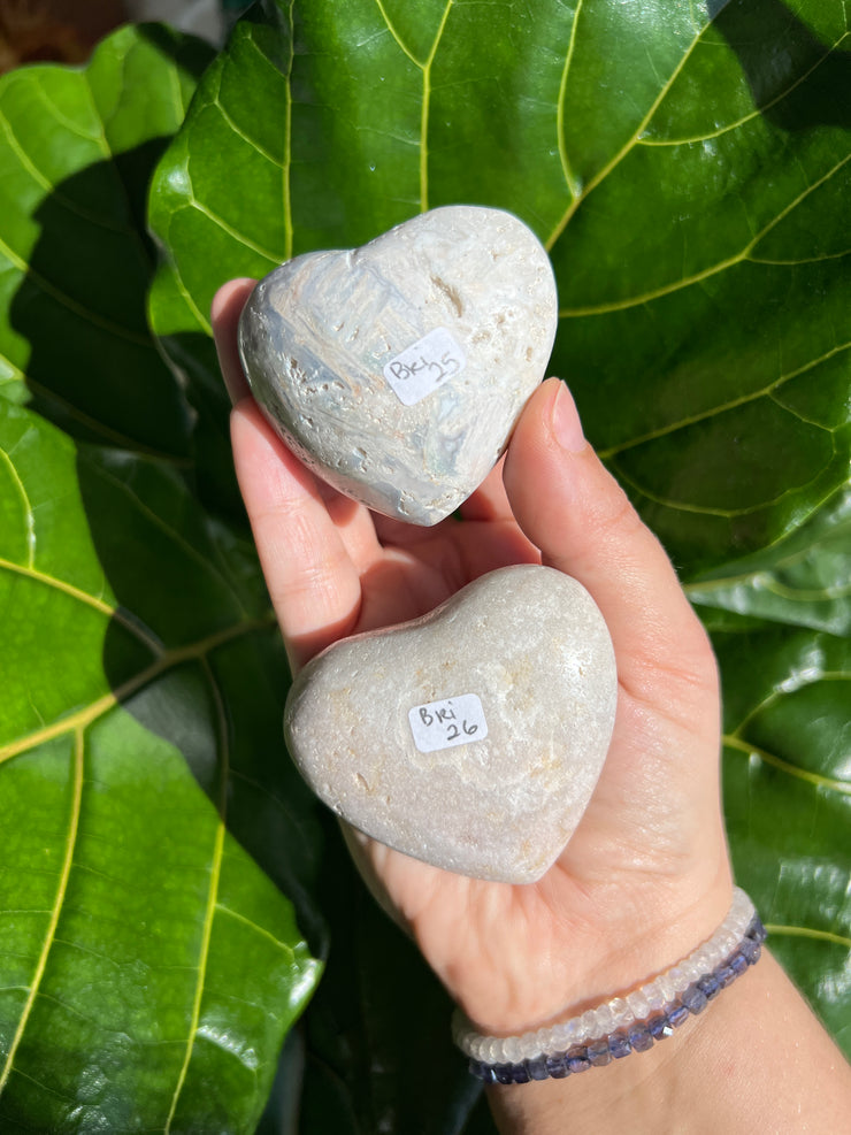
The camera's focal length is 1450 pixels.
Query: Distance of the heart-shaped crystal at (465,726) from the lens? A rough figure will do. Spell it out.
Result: eleven inches
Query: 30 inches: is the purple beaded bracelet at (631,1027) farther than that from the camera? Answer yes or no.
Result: no
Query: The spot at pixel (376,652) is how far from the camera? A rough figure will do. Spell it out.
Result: eleven inches
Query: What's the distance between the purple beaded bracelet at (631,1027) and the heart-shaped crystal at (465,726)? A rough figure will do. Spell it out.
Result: three inches
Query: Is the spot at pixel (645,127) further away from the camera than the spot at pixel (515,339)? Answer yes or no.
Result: yes
